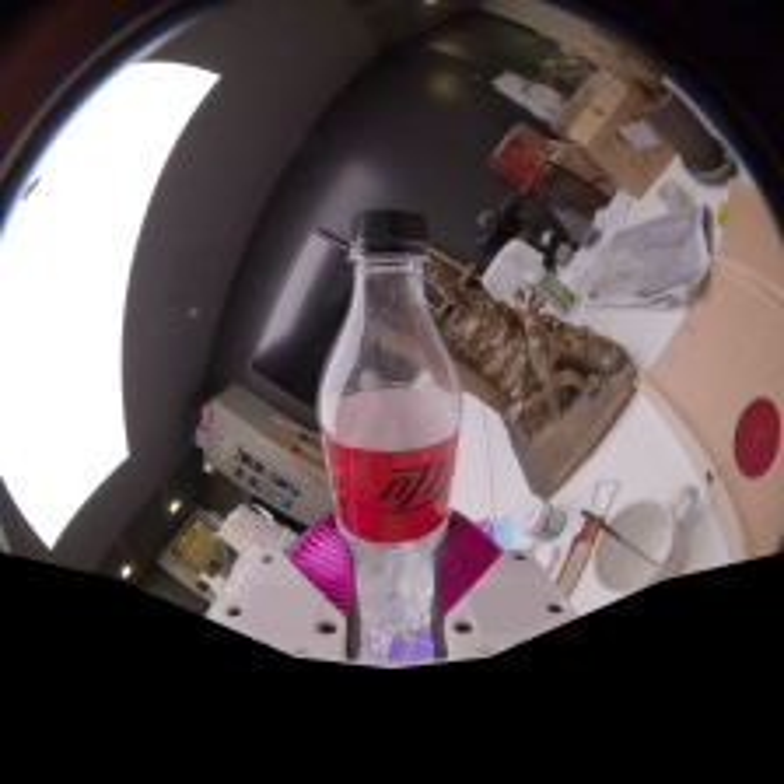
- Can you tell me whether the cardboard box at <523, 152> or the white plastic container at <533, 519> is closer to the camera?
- the white plastic container
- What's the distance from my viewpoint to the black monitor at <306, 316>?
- 98.6 in
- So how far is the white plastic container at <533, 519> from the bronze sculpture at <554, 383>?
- 8.2 in
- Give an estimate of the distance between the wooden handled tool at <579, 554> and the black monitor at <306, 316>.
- 101.0 in
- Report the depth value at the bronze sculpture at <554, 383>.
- 16.9 in
